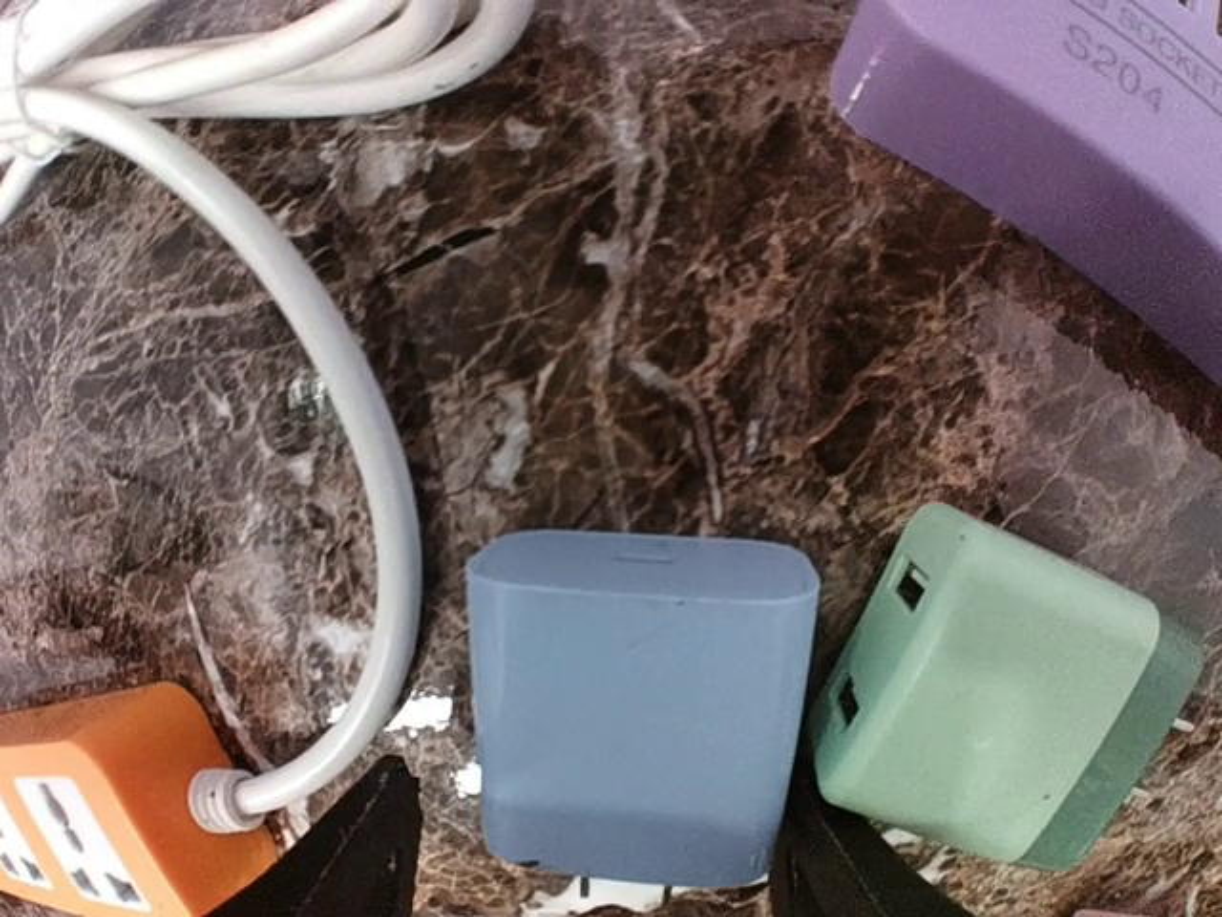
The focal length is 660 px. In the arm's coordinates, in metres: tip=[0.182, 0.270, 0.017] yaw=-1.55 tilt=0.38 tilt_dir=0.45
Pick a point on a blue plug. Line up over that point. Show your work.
Blue plug: at (640, 709)
Spot straight below the gripper: (595, 793)
Offset right in the picture ≈ 0.009 m
Offset up in the picture ≈ 0.026 m
Picture right, in the arm's axes = (cos(yaw), sin(yaw)) = (cos(-1.55), sin(-1.55)) = (0.021, -1.000)
Picture up, in the arm's axes = (-sin(yaw), cos(yaw)) = (1.000, 0.021)
Move = offset right × picture right + offset up × picture up = 0.009 × (0.021, -1.000) + 0.026 × (1.000, 0.021) = (0.026, -0.008) m
New position = tip + move = (0.182, 0.270) + (0.026, -0.008) = (0.208, 0.262) m
Distance to move = √(0.026² + (-0.008)²) = 0.027 m
Lined up before the move (within 0.02 m)? 0.027 ≥ 0.02, so no
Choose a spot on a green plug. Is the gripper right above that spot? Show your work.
Green plug: at (993, 690)
Spot straight below the gripper: (595, 793)
Offset right in the picture ≈ 0.051 m
Offset up in the picture ≈ 0.028 m
Picture right, in the arm's axes = (cos(yaw), sin(yaw)) = (cos(-1.55), sin(-1.55)) = (0.021, -1.000)
Picture up, in the arm's axes = (-sin(yaw), cos(yaw)) = (1.000, 0.021)
Move = offset right × picture right + offset up × picture up = 0.051 × (0.021, -1.000) + 0.028 × (1.000, 0.021) = (0.029, -0.050) m
New position = tip + move = (0.182, 0.270) + (0.029, -0.050) = (0.211, 0.220) m
Distance to move = √(0.029² + (-0.050)²) = 0.058 m
Lined up (within 0.02 m)? 0.058 ≥ 0.02, so no
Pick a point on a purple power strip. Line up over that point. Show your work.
Purple power strip: at (1070, 134)
Spot straight below the gripper: (595, 793)
Offset right in the picture ≈ 0.057 m
Offset up in the picture ≈ 0.091 m
Picture right, in the arm's axes = (cos(yaw), sin(yaw)) = (cos(-1.55), sin(-1.55)) = (0.021, -1.000)
Picture up, in the arm's axes = (-sin(yaw), cos(yaw)) = (1.000, 0.021)
Move = offset right × picture right + offset up × picture up = 0.057 × (0.021, -1.000) + 0.091 × (1.000, 0.021) = (0.092, -0.055) m
New position = tip + move = (0.182, 0.270) + (0.092, -0.055) = (0.274, 0.215) m
Distance to move = √(0.092² + (-0.055)²) = 0.107 m
Lined up before the move (within 0.02 m)? 0.107 ≥ 0.02, so no
